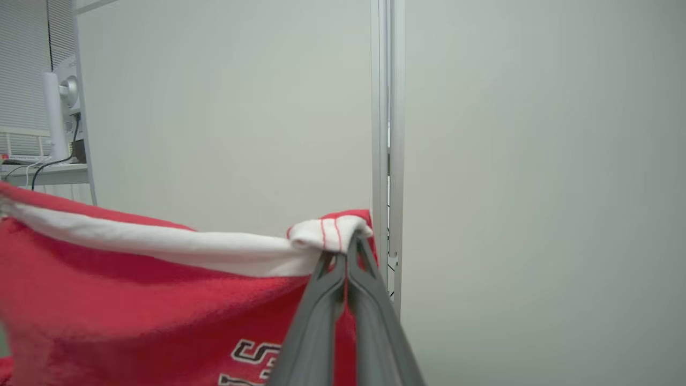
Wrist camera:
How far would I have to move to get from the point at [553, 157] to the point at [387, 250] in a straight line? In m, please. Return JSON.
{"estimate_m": 0.399}
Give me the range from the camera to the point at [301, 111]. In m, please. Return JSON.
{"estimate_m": 0.659}
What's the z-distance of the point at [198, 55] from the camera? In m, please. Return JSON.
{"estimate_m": 0.718}
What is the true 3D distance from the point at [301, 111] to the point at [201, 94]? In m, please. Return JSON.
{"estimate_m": 0.309}
